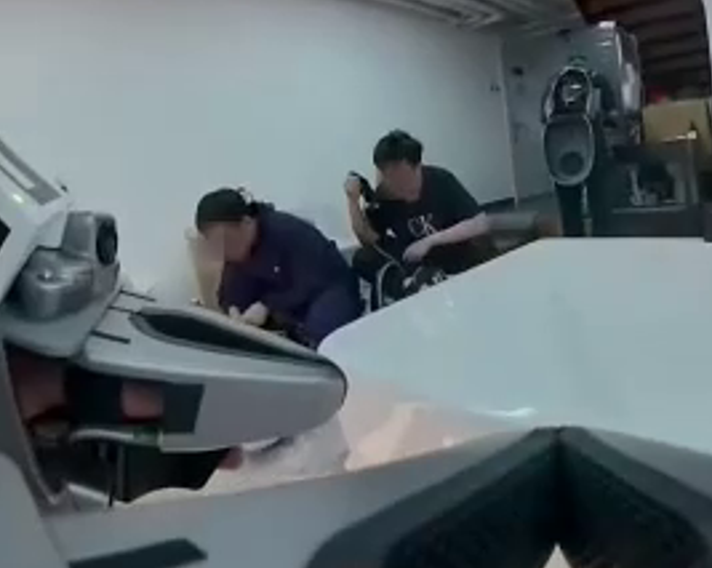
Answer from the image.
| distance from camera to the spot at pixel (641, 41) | 115.2in |
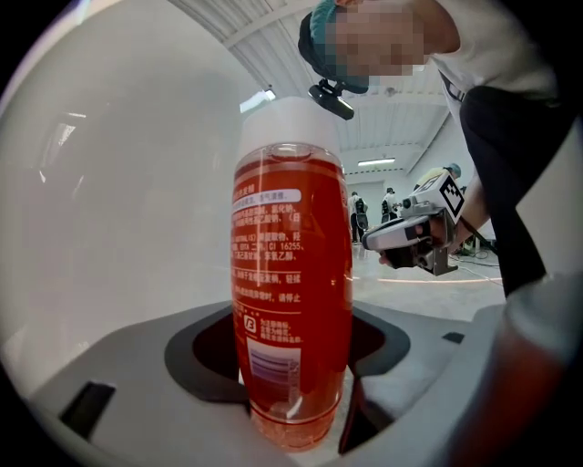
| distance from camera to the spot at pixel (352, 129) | 113.0in |
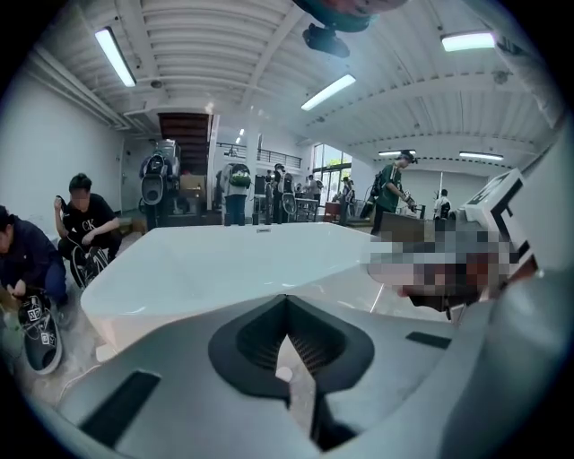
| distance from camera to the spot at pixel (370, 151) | 158.2in |
